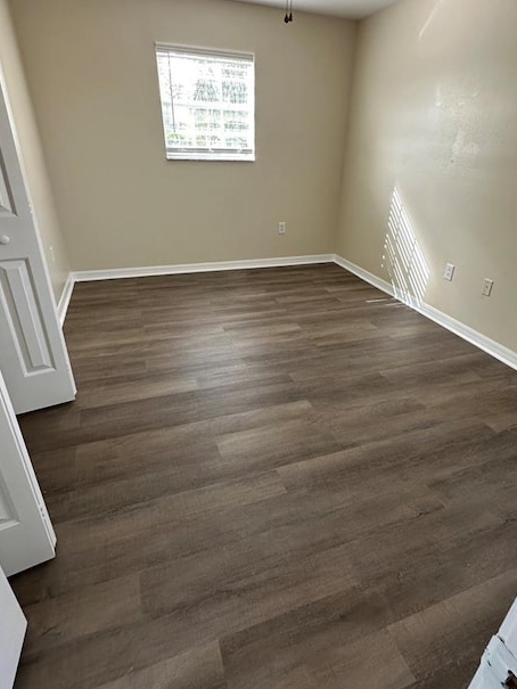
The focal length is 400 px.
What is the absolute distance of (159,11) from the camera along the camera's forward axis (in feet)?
11.2

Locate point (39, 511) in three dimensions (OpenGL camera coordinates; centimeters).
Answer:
(-73, -56, -142)

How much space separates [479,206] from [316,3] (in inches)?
92.6

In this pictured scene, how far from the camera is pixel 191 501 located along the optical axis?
171cm

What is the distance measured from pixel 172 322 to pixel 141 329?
0.24m

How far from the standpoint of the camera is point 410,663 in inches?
46.3

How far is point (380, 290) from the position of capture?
13.2 ft

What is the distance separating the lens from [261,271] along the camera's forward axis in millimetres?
4507

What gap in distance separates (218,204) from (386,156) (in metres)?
1.74

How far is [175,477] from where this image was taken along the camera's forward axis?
1828 millimetres

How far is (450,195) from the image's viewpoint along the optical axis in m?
3.08

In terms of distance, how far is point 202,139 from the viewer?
3974mm

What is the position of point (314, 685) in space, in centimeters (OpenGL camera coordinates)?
(16, -96, -114)

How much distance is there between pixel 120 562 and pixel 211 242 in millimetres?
3461

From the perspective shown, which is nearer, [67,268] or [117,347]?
[117,347]

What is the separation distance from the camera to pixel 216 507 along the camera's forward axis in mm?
1680

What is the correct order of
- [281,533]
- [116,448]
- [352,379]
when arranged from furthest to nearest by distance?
1. [352,379]
2. [116,448]
3. [281,533]

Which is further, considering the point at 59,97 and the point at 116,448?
the point at 59,97

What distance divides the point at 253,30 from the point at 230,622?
14.6 ft

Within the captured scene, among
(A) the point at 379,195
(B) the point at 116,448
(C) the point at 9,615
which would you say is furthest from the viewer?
(A) the point at 379,195

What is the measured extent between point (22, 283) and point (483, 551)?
2309 millimetres

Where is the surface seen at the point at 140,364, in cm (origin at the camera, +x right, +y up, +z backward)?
(-76, -13, -271)

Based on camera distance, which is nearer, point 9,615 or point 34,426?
point 9,615
